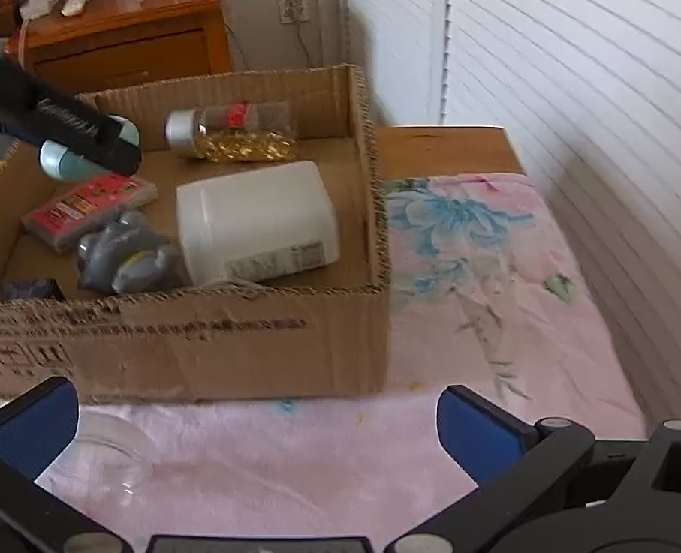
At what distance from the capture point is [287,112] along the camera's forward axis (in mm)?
392

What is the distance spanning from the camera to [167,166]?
0.427 metres

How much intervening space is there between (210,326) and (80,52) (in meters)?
1.037

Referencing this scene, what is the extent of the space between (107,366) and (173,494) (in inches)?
2.80

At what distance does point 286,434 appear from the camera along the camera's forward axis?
0.268 meters

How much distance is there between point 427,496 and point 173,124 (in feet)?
1.033

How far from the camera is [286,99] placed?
425 mm

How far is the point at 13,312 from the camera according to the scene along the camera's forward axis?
0.227 m

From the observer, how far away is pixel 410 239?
0.370m

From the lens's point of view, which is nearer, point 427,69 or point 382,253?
point 382,253

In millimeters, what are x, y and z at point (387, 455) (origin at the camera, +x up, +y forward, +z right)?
(-85, 258, 24)

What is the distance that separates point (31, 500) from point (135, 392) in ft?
0.724

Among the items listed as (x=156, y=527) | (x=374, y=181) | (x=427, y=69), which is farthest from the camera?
(x=427, y=69)

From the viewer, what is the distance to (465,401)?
0.122 meters

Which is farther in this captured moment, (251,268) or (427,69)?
(427,69)

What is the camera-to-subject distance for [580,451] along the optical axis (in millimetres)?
85

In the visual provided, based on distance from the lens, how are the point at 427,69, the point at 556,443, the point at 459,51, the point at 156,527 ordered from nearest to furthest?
the point at 556,443 → the point at 156,527 → the point at 459,51 → the point at 427,69

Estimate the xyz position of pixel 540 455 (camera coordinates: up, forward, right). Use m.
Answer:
(-0.029, 0.084, 0.033)

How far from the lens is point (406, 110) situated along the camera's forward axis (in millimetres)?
1104

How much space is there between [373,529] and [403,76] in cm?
99.5

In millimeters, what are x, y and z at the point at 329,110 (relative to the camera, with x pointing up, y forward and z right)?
(132, 434, -7)

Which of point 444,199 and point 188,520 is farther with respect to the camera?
point 444,199

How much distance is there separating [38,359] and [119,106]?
24.8 cm
